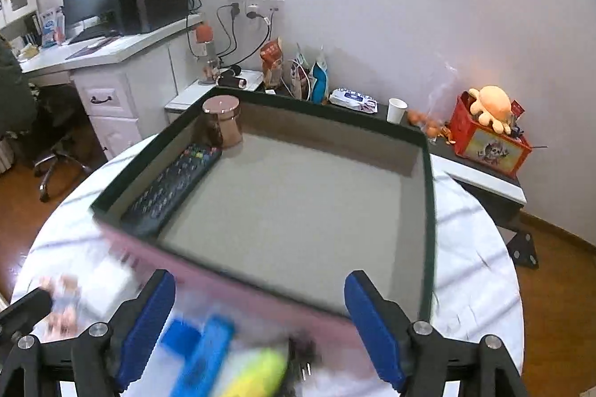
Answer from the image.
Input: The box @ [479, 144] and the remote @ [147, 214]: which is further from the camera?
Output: The box.
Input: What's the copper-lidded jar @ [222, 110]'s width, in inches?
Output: Around 1.4 in.
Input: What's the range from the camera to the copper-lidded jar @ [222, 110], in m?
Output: Around 0.306 m.
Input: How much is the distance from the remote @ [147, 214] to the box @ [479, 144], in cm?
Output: Around 106.4 cm.
